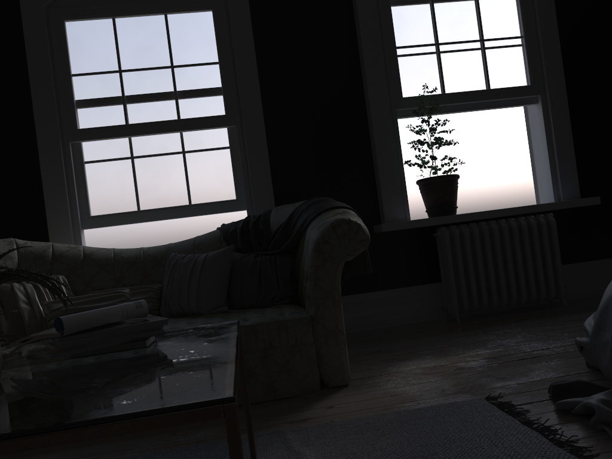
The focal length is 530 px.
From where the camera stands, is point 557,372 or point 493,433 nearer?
point 493,433

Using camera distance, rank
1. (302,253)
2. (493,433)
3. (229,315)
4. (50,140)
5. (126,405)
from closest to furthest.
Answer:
(126,405)
(493,433)
(229,315)
(302,253)
(50,140)

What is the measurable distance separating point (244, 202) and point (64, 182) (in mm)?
1463

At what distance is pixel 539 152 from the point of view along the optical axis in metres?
5.12

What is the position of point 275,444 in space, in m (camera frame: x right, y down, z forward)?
(-0.13, 0.85, 2.22)

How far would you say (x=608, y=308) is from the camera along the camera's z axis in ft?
7.89

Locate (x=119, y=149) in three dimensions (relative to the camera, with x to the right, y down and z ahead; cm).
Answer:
(-157, -77, 446)

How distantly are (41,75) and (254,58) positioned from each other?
1733 mm

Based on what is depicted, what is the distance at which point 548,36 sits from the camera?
15.8ft

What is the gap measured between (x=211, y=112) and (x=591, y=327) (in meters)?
3.30

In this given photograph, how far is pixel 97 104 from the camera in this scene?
173 inches

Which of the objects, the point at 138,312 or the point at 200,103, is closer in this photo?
the point at 138,312

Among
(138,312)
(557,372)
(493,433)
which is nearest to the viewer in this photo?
(138,312)

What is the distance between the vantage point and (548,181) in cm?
487

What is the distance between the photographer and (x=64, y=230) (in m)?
4.28

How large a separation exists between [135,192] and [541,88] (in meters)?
3.73

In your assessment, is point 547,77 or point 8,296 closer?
point 8,296

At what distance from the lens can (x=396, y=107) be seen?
184 inches

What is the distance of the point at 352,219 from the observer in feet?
9.88

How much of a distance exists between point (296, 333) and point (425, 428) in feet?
3.22

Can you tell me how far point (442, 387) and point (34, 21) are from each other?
4.16m

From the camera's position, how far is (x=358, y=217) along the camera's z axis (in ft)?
10.5

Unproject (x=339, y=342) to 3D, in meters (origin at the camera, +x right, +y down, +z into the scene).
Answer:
(0.19, 0.57, 2.97)
